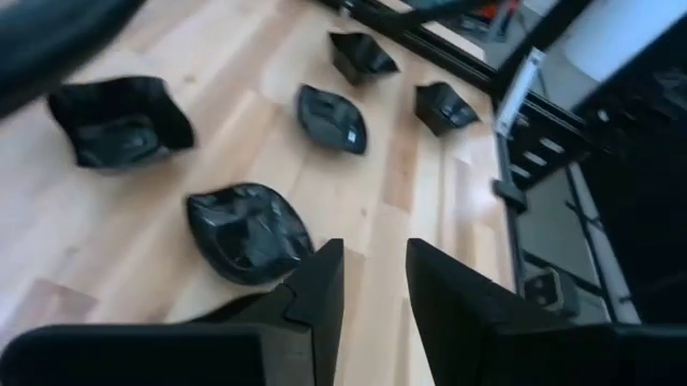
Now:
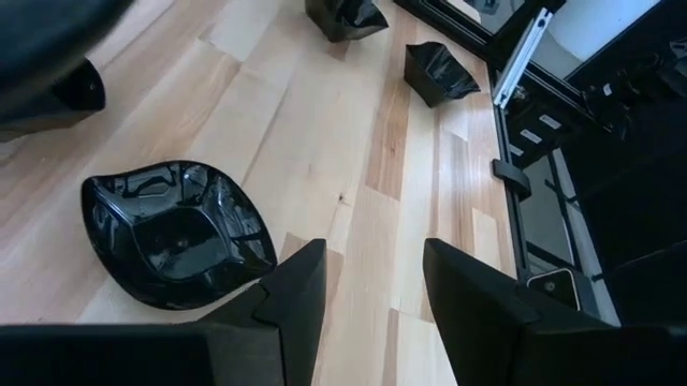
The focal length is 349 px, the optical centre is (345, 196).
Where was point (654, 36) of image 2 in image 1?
[668, 58]
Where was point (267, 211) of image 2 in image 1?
[309, 221]
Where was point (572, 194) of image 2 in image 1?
[595, 215]
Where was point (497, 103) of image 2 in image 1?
[498, 131]
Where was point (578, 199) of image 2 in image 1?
[601, 220]
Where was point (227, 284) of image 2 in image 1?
[282, 270]
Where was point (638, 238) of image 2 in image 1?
[665, 259]
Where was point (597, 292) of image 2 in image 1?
[625, 314]
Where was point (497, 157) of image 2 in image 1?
[498, 178]
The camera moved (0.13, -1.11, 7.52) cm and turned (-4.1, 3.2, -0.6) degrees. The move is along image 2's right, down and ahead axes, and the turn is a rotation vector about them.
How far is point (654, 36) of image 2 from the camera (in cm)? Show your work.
Match in image 1: (668, 58)
Lens distortion: small
Without the rotation = (668, 58) rotated by (4.1, -3.2, 0.6) degrees = (644, 39)
Shift in x = 644 − 654 = -10 px
Pixels from centre = 644 − 345 = 299 px
Depth = (focal length × move right − pixels from centre × move ahead) / shift = (349 × 0.13 − 299 × 7.52) / (-10) = (45.37 − 2248.48) / (-10) = -2203.11 / (-10) = 220.3 cm
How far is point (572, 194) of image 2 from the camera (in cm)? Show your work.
Match in image 1: (595, 215)
Lens distortion: small
Without the rotation = (595, 215) rotated by (4.1, -3.2, 0.6) degrees = (566, 192)
Shift in x = 566 − 572 = -6 px, too small to triangulate
Depth by eye ≈ 228.8 cm
